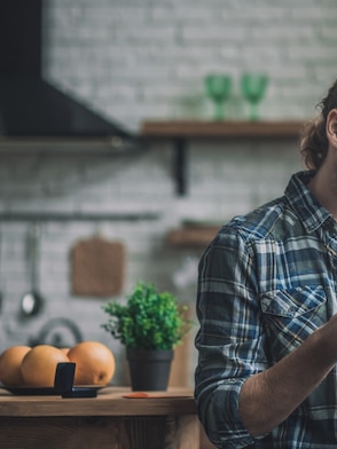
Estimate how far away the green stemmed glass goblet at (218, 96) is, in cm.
443.8
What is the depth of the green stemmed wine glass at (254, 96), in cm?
444.9
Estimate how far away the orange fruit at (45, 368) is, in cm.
202.9
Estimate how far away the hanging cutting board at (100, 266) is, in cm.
455.5
